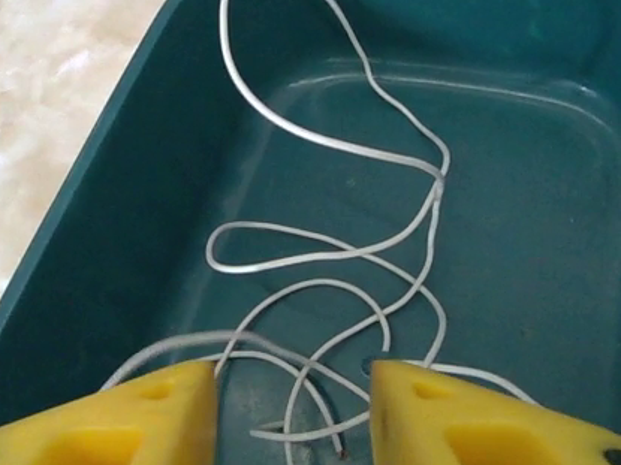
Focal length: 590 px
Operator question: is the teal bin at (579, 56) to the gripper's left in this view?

no

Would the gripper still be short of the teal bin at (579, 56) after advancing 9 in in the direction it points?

no

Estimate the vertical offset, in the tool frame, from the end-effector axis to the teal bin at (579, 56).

0.9 in up

